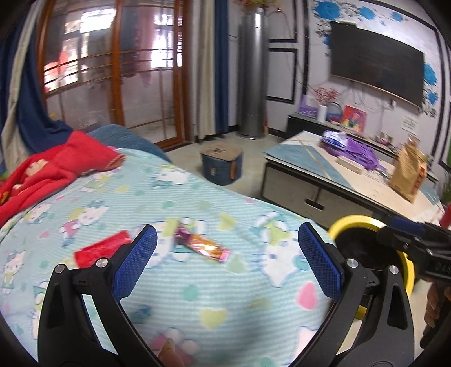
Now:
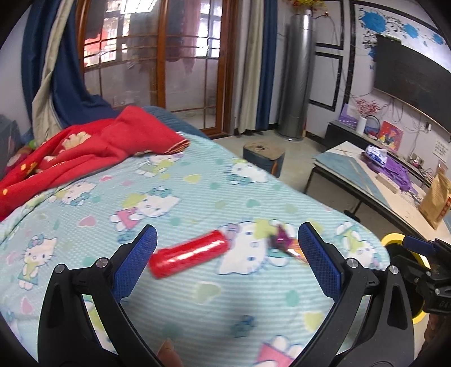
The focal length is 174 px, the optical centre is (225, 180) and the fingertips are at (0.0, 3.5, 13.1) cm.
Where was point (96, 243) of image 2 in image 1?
[49, 249]
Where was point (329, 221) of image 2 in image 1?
[249, 213]
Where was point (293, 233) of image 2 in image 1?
[202, 229]
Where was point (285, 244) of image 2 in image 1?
[184, 240]
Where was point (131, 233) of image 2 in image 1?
[71, 239]
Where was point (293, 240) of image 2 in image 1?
[194, 235]
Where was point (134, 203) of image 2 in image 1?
[76, 216]
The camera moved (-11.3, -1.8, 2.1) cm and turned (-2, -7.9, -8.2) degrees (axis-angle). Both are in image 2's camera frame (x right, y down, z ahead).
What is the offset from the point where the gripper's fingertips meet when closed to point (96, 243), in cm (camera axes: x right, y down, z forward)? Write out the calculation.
In image 1: (49, 249)
Lens distortion: too large to triangulate
Estimated depth ≈ 19.1 cm
Right of the camera ≈ -18.8 cm
Down from the camera ≈ 9.3 cm
From the fingertips = (right, down, depth) - fingertips = (-18.8, 9.3, 19.1) - (0.0, 3.5, 13.1) = (-18.8, 5.8, 6.0) cm
If I closed now, would that point be between the fingertips? no
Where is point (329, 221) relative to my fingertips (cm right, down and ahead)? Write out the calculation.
In image 1: (249, 213)
Lens distortion: too large to triangulate
Estimated depth ≈ 26.1 cm
Right of the camera ≈ 18.4 cm
Down from the camera ≈ 7.3 cm
From the fingertips = (right, down, depth) - fingertips = (18.4, 7.3, 26.1) - (0.0, 3.5, 13.1) = (18.4, 3.8, 13.0) cm
If I closed now, would that point be between the fingertips? no
